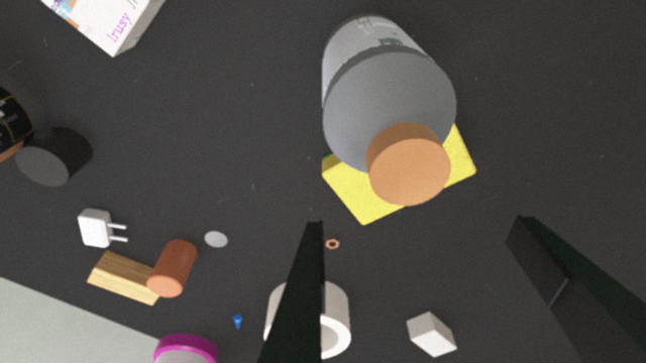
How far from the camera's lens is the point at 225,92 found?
0.255m

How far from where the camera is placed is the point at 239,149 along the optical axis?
28.5 cm

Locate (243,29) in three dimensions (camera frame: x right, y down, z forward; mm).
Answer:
(-56, -108, 228)

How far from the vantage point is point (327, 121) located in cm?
15.2

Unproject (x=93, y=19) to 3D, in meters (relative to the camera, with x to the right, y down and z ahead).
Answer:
(-0.141, -0.099, 0.196)

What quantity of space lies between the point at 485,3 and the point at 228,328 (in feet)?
1.561

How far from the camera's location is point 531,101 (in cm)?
26.0

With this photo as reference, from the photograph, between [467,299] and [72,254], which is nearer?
[72,254]

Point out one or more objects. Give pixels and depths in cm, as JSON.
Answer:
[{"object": "coin", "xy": [216, 238], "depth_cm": 34.8}, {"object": "plug", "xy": [98, 228], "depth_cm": 32.0}, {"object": "nut", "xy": [331, 243], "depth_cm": 35.3}, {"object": "cylinder", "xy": [172, 268], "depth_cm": 32.0}, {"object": "block", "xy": [123, 276], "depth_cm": 35.2}, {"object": "bottle", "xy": [387, 108], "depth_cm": 12.8}]

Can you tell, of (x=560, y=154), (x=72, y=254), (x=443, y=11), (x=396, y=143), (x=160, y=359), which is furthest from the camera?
(x=160, y=359)

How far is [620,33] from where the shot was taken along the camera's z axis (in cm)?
23.0

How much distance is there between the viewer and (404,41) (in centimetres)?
15.6

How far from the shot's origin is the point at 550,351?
0.498 m

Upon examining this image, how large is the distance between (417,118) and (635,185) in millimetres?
324

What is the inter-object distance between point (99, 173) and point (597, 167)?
1.523ft

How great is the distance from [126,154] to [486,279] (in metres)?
0.418

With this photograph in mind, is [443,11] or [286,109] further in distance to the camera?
[286,109]

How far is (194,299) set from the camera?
0.417 m
